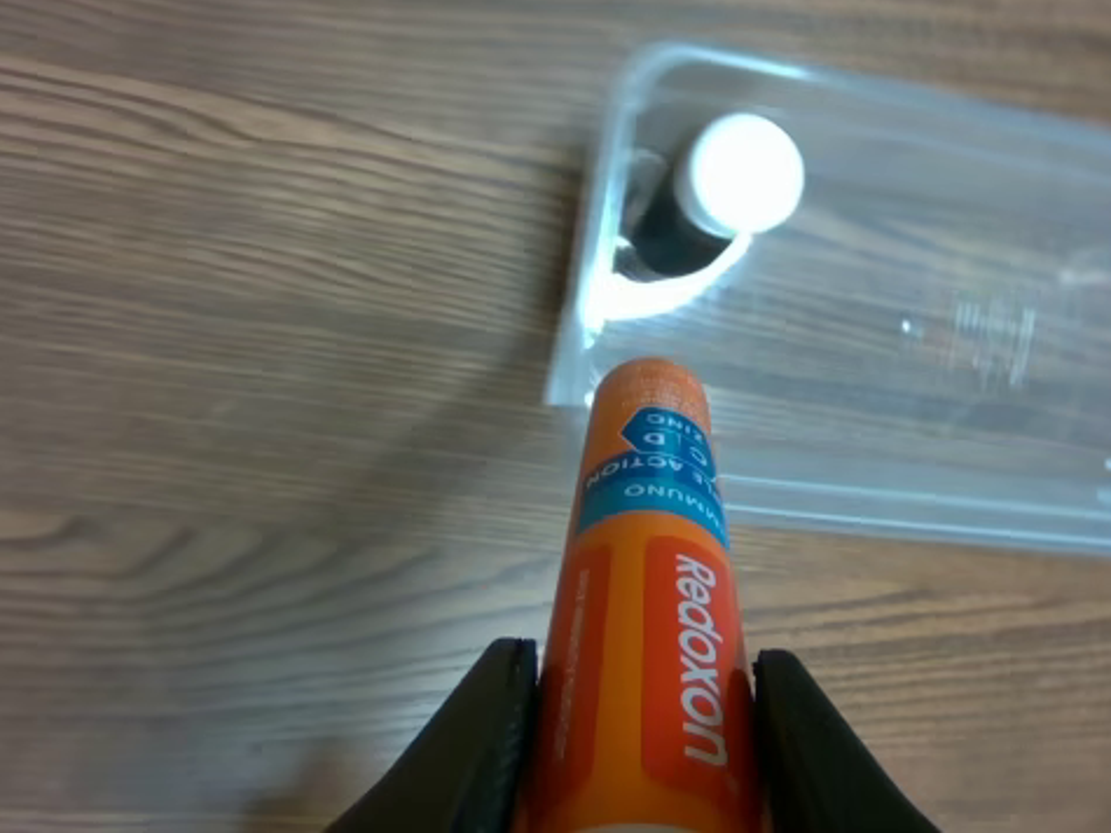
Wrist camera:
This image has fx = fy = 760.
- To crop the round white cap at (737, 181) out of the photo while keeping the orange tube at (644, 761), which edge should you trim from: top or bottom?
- Top.
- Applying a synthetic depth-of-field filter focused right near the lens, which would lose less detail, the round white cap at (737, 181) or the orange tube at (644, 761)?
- The orange tube.
